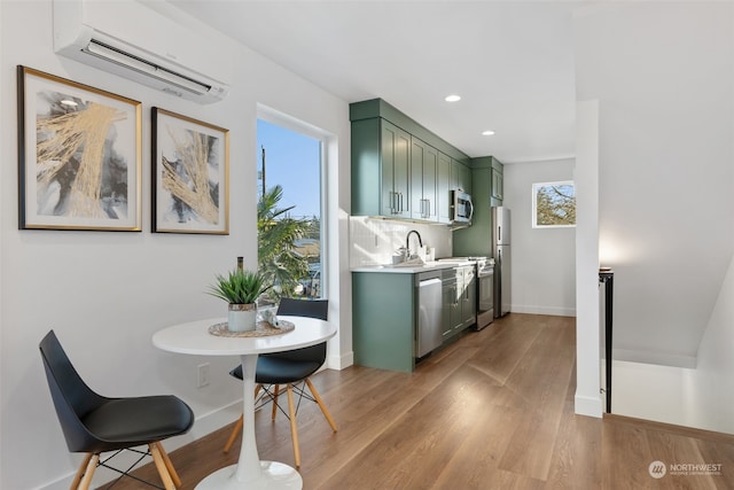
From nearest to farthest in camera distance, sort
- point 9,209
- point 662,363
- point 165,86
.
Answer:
point 9,209, point 165,86, point 662,363

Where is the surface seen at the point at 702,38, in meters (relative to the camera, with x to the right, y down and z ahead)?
(1.87, -1.15, 2.33)

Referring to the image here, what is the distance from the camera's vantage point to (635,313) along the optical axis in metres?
4.00

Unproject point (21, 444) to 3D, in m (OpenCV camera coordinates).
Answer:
(-1.49, 0.86, 1.80)

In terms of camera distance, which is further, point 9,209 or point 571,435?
point 571,435

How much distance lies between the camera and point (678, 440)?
2.51 m

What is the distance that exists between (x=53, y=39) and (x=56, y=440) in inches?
72.2

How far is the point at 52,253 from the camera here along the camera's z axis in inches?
75.7

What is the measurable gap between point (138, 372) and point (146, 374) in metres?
0.05

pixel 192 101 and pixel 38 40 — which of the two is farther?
pixel 192 101

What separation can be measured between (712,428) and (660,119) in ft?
9.04

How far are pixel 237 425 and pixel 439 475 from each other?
1.17m

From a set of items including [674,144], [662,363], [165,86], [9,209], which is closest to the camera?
[9,209]

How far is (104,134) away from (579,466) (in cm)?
299

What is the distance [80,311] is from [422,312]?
2806mm

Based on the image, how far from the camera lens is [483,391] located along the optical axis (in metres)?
3.36

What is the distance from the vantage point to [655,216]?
3.22m

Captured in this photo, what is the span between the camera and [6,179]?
5.78 ft

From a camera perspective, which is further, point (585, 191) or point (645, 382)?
point (645, 382)

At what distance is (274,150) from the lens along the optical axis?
3457 millimetres

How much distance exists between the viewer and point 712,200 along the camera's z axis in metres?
2.92

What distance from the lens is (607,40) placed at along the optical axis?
2.55 meters

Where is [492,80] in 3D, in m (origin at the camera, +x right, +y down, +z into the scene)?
(1.07, -1.40, 3.56)
